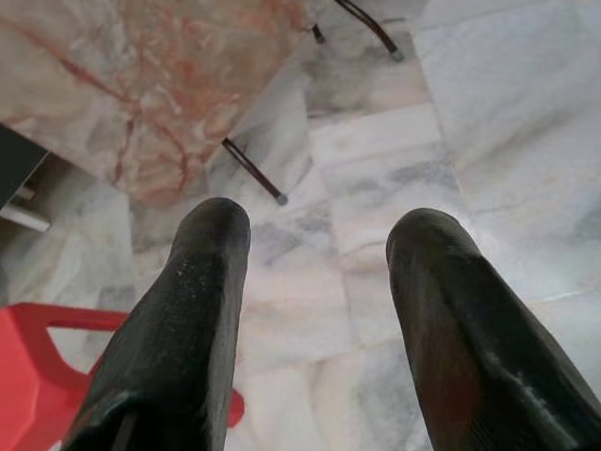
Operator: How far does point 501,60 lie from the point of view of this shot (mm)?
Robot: 946 mm
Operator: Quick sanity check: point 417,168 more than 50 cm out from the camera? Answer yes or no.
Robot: yes
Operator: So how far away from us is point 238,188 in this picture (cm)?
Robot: 117.7 cm
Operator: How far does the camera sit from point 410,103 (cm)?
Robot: 101.6 cm
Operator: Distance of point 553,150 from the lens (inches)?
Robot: 32.5 in
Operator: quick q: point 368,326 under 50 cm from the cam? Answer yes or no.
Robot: no
